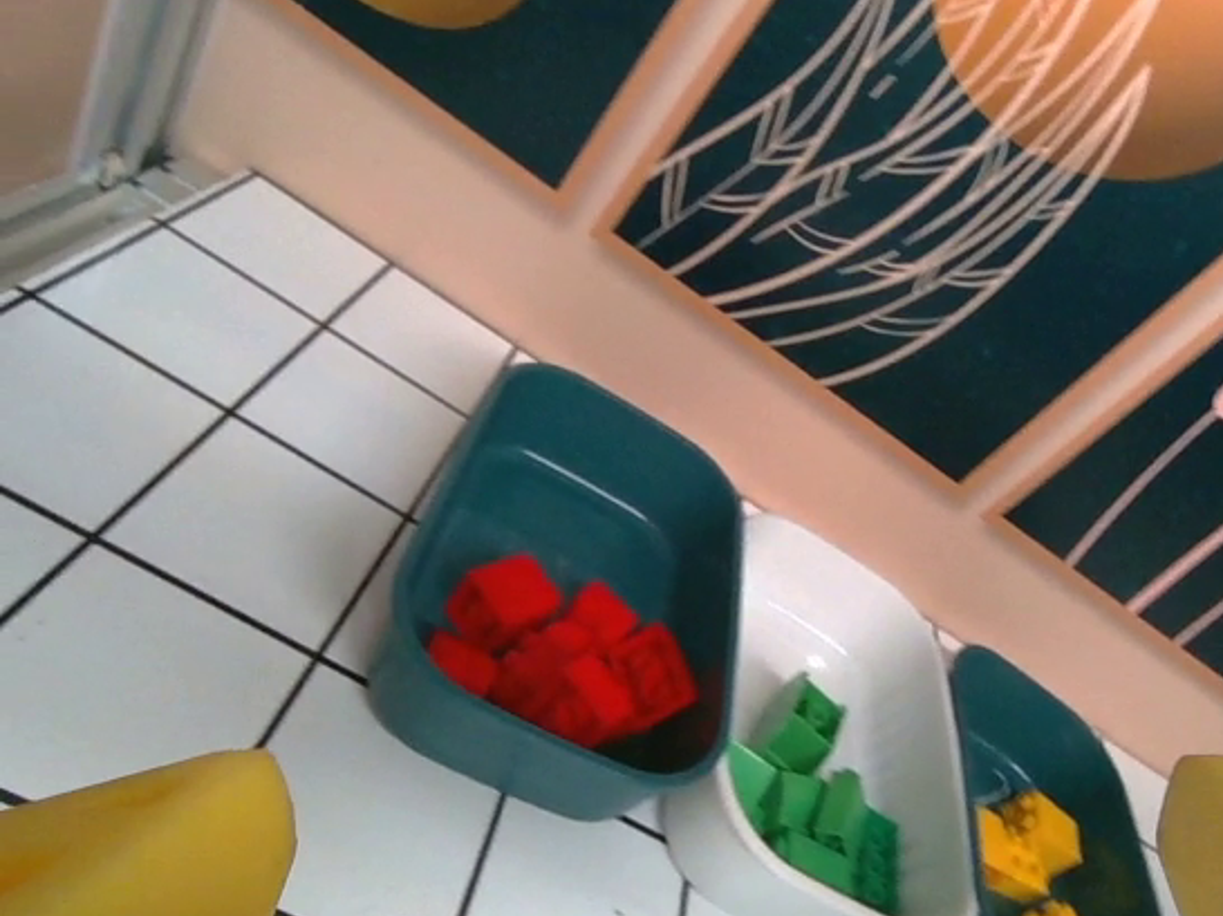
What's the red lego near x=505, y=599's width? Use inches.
1.9 in
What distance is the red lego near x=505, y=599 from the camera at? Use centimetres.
41.9 cm
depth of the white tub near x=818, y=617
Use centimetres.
59.3 cm
